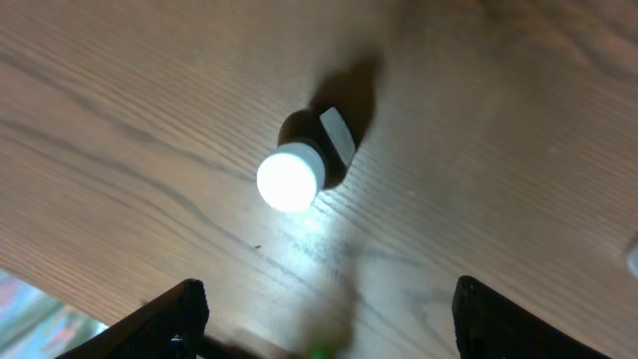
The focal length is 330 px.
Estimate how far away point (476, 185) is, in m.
0.238
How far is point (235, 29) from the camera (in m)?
0.236
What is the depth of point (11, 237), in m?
0.355
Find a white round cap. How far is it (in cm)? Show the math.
Position in the image: (291, 173)
Opposite edges: (271, 206), (311, 147)
Size in the image = √((311 − 271)² + (206 − 147)²) = 71 px
Real size ≈ 3.3 cm
Depth = focal length × real size / size in the image = 330 × 3.3 / 71 = 15.3 cm
